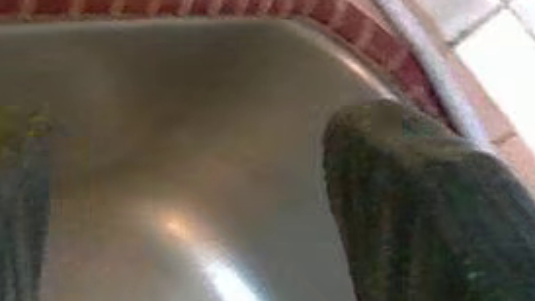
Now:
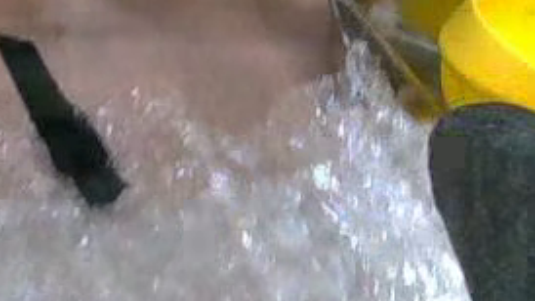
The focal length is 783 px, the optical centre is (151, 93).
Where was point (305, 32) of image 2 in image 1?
out of view
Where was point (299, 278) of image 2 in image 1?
out of view
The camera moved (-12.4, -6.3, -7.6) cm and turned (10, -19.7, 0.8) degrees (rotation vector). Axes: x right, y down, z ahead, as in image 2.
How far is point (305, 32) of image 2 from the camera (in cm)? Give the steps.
Same point in image 1: out of view, so can't triangulate
Depth: about 32.2 cm
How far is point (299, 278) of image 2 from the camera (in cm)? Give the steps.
Same point in image 1: out of view, so can't triangulate
Depth: about 16.8 cm
